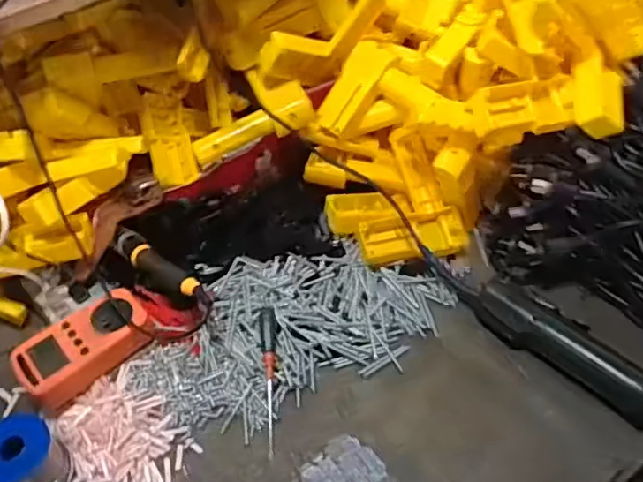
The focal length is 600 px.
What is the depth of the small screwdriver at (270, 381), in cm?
58.5
